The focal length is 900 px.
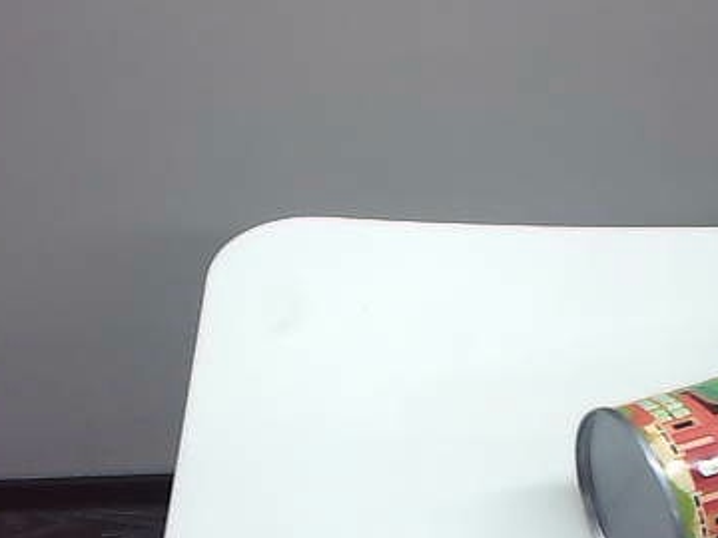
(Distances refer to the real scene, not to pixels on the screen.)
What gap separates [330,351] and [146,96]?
484 millimetres

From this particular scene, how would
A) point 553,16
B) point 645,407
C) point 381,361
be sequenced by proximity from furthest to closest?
1. point 553,16
2. point 381,361
3. point 645,407

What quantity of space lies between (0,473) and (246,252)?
2.797 feet

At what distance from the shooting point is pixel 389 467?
14.08 inches

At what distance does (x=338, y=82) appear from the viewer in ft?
2.650

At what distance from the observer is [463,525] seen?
33.5 centimetres

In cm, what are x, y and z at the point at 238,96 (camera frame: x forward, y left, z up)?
(82.0, 10.6, 15.3)

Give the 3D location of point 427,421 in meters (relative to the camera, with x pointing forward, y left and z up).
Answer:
(0.376, -0.029, -0.064)

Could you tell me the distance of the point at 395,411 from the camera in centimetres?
38.0

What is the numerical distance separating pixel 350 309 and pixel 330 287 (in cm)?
1.9

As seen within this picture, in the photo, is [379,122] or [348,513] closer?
[348,513]

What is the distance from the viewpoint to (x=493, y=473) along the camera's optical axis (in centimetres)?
35.2

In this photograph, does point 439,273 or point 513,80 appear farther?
point 513,80

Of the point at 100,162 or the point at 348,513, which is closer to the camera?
the point at 348,513

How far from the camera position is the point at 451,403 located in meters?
0.382

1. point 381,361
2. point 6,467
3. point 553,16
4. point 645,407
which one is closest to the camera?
point 645,407

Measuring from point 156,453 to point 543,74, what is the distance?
0.682 metres

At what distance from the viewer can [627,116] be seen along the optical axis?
0.825 m

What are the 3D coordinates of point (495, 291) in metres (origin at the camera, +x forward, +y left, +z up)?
(0.440, -0.067, -0.011)

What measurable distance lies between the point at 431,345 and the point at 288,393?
0.226 ft

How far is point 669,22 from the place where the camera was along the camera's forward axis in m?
0.765

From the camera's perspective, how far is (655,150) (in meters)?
0.850

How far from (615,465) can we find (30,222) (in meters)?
0.744
